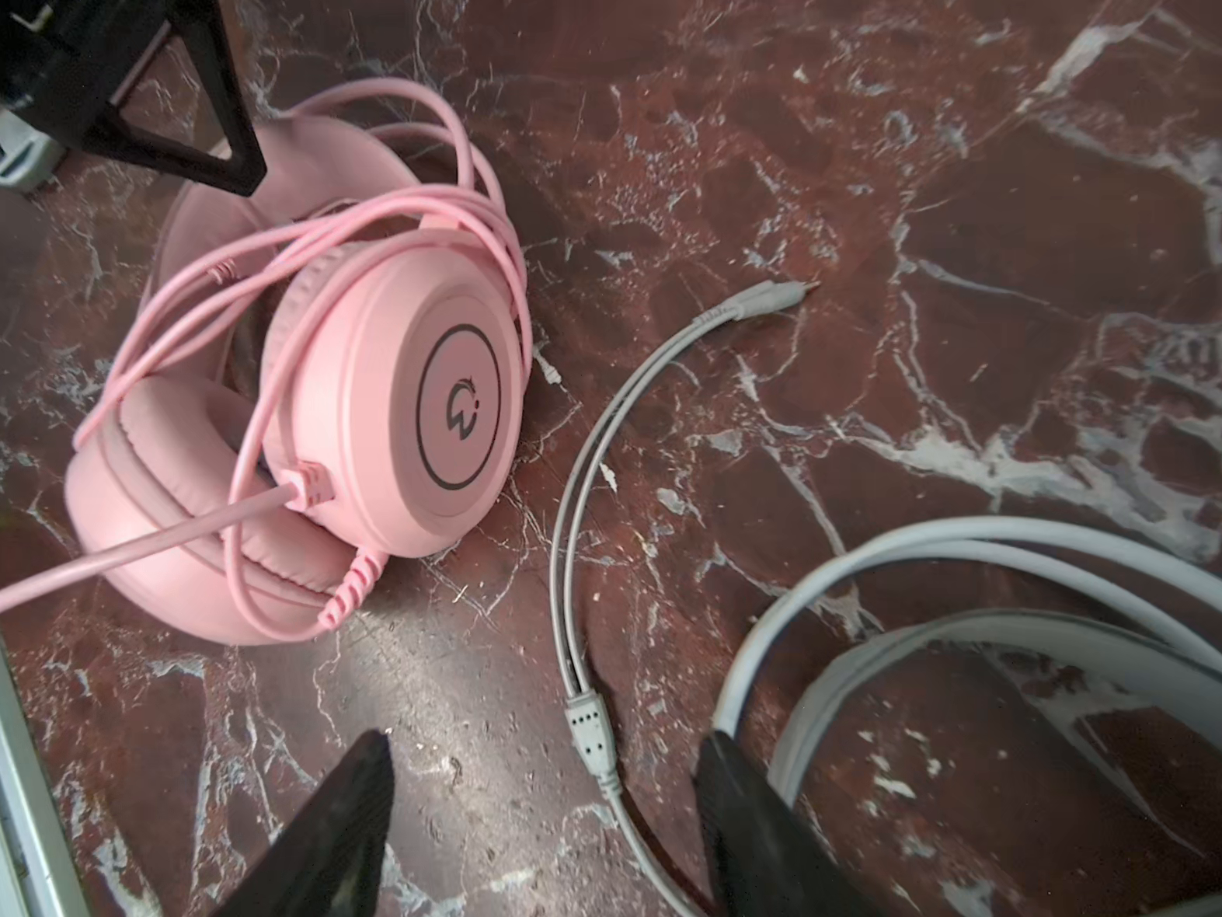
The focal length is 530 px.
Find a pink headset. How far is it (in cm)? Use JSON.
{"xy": [379, 425], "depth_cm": 14.2}
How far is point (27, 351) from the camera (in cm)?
30.7
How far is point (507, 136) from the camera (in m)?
0.263
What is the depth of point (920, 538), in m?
0.182
